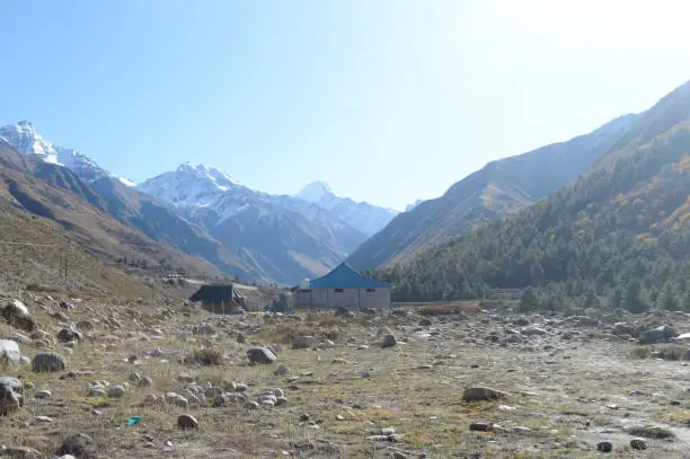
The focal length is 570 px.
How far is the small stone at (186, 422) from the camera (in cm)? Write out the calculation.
Edge pixels: (176, 422), (198, 423)
Real size ≈ 26.9 cm
Apparent size = √((198 − 176)² + (423 − 422)²) = 22 px
Distance from the camera = focal length × real size / apparent size = 570 × 26.9 / 22 = 697.0 cm
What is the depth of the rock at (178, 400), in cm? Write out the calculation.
Edge pixels: (165, 395), (189, 404)
Real size ≈ 36.7 cm
Apparent size = √((189 − 165)² + (404 − 395)²) = 26 px
Distance from the camera = focal length × real size / apparent size = 570 × 36.7 / 26 = 804.6 cm
